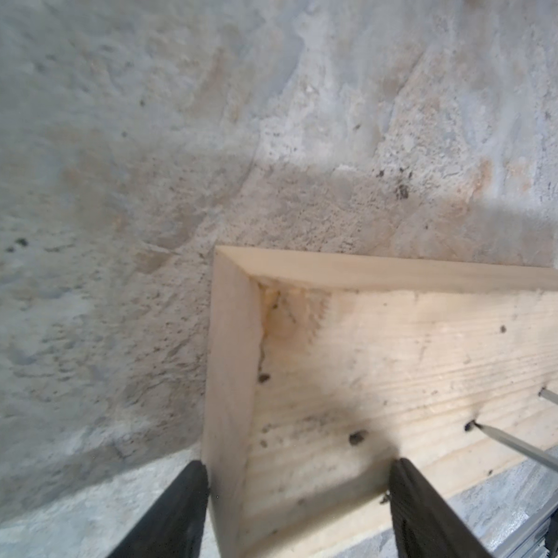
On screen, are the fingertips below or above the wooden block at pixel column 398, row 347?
The fingertips appear below the wooden block at pixel column 398, row 347 in the photo.

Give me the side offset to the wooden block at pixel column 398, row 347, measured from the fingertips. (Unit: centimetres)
I'd say 2.4 cm to the right.

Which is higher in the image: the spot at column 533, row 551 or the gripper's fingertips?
In the image, the gripper's fingertips appear higher than the spot at column 533, row 551.

